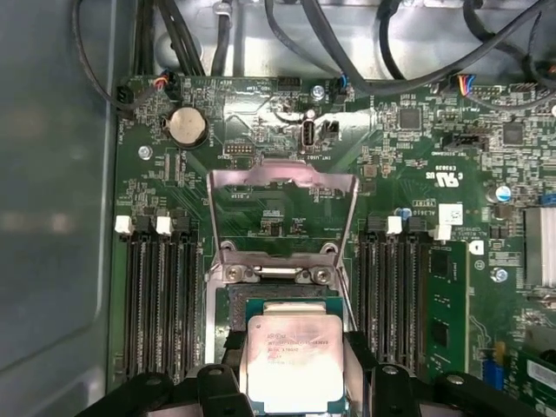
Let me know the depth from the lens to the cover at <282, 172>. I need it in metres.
0.188 m.
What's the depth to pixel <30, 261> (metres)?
0.128 m.
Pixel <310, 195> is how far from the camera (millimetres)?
188 mm.
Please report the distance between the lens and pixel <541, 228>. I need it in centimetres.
17.7 cm.
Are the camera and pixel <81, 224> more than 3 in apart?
Yes.
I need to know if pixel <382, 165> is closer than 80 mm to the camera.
No.
